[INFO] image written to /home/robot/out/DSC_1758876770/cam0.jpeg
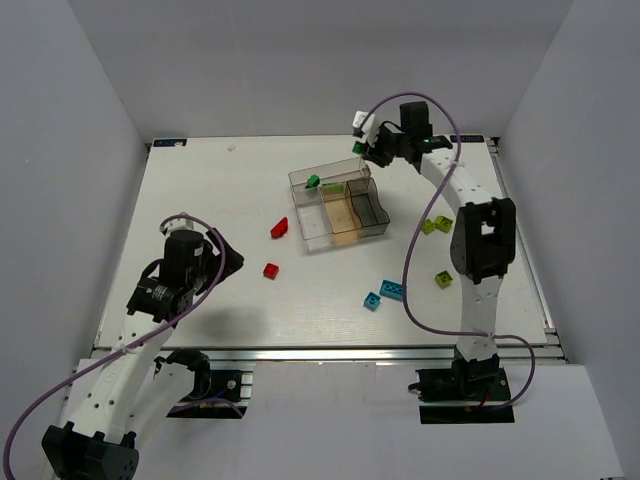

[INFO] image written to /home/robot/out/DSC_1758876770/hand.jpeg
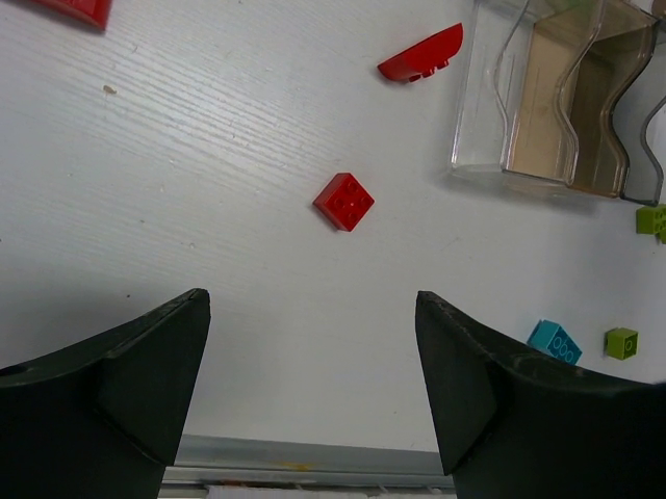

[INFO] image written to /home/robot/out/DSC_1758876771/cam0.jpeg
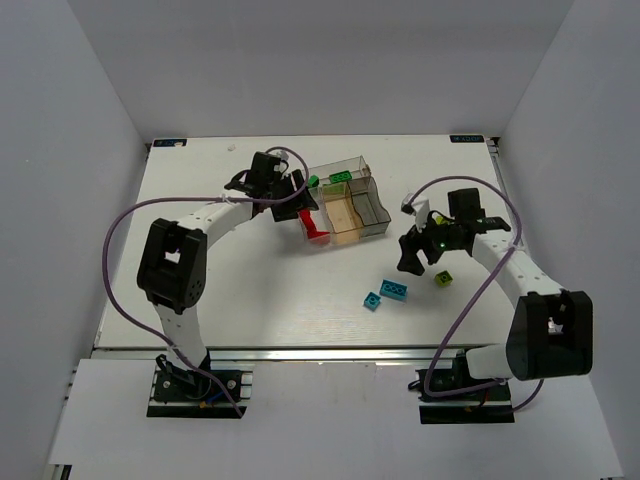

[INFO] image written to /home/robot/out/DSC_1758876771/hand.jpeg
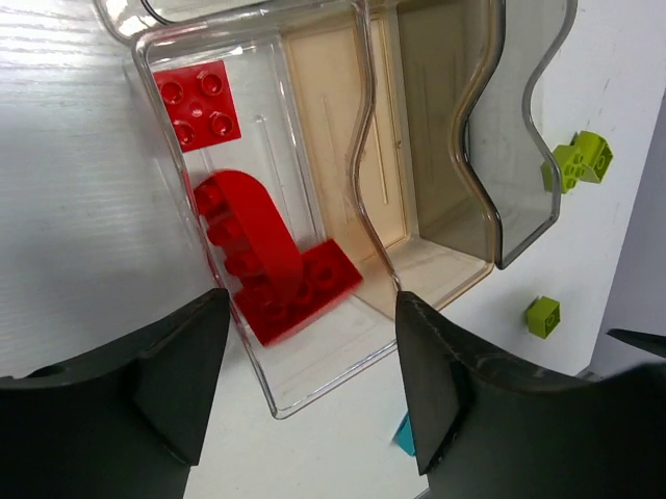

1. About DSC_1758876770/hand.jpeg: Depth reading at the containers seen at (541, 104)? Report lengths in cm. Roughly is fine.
roughly 40 cm
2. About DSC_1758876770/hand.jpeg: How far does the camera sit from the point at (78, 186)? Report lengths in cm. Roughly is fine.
roughly 24 cm
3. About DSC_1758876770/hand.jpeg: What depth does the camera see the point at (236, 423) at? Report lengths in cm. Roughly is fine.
roughly 31 cm
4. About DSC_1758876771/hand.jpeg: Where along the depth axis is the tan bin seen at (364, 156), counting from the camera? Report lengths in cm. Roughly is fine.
roughly 25 cm
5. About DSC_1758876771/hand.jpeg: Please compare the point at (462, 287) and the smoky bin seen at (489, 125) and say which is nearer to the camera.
the point at (462, 287)
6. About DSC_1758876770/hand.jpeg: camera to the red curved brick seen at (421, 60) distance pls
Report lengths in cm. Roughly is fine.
roughly 30 cm
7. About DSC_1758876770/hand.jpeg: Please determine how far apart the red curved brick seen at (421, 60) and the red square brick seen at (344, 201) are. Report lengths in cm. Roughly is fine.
roughly 12 cm
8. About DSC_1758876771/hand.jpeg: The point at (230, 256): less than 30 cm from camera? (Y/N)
Y
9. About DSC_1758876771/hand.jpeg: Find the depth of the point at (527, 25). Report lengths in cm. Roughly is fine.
roughly 24 cm
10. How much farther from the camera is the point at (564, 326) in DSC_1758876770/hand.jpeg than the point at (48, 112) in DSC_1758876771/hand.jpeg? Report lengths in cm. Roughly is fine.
33 cm
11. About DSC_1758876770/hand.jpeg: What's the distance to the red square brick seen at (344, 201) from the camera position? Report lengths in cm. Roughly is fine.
roughly 30 cm
